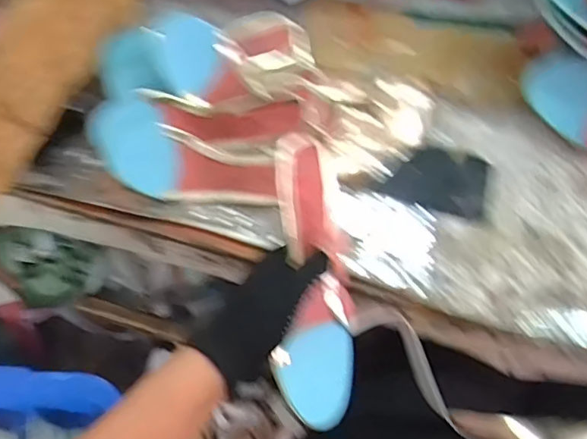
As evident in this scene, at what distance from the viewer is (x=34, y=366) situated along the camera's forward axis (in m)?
1.09

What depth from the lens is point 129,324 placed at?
3.517 feet

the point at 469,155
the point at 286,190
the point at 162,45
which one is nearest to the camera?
the point at 286,190

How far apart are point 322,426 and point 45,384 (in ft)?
2.94

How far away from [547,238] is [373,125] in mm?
203

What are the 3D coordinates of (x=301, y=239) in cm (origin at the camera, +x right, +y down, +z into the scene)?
(0.5, 1.5, 37.0)

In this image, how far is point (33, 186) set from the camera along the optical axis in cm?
52.2

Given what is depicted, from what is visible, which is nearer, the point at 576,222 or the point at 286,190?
the point at 286,190

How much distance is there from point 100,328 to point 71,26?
2.764 feet

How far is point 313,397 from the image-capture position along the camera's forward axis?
1.234 ft

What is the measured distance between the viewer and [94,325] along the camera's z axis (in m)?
1.12

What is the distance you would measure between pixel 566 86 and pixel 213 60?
0.35 m

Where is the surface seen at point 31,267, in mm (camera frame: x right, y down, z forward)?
(-519, 94, 997)

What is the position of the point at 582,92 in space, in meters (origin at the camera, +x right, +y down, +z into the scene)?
(0.284, -0.126, 0.545)

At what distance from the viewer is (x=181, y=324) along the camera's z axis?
1.21 meters

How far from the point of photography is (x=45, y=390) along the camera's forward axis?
106.2 centimetres

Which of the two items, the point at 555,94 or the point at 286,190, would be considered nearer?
the point at 286,190

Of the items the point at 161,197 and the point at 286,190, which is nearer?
the point at 286,190

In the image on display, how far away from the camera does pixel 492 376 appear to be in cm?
53.9

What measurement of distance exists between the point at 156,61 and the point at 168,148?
0.08m

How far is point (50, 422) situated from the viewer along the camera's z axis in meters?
1.06

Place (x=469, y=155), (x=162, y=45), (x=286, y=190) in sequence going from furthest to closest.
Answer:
(x=469, y=155)
(x=162, y=45)
(x=286, y=190)

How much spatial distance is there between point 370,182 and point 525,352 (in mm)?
224
